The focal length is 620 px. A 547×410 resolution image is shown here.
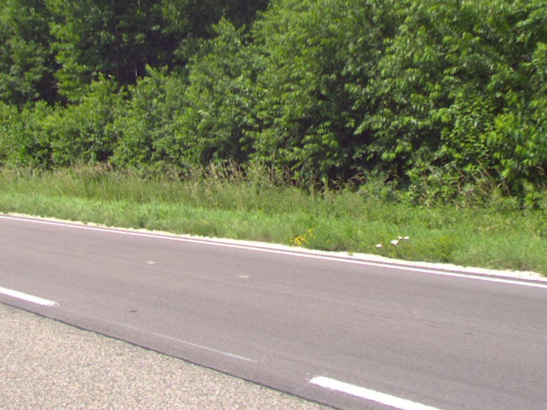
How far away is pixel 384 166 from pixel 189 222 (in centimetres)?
459

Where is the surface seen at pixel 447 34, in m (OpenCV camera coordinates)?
(3.50, -3.38, 12.98)

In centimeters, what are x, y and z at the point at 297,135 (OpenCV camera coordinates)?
(53, -157, 1458)

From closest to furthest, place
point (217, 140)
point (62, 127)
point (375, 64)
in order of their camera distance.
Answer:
point (375, 64) < point (217, 140) < point (62, 127)

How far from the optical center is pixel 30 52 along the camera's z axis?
37.1m

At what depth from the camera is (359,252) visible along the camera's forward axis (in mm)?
9357

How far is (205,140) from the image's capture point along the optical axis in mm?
16416

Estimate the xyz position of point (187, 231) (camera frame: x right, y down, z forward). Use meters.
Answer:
(-1.55, 0.47, 11.04)

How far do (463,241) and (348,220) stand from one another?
2628mm

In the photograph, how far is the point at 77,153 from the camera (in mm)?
19783

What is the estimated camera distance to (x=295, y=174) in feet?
51.4

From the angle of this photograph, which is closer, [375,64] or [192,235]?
[192,235]

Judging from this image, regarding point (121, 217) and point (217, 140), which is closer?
point (121, 217)

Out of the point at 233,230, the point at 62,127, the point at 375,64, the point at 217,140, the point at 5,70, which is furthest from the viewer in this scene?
the point at 5,70

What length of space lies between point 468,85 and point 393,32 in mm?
2337

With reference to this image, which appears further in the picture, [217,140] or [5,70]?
[5,70]

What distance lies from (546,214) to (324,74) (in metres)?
5.17

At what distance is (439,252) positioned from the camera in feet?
28.9

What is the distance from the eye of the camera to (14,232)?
11.3 m

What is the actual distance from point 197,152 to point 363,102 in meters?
4.46

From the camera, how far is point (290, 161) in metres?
14.2

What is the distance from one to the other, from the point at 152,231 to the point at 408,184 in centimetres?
557

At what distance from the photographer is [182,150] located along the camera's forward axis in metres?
16.9
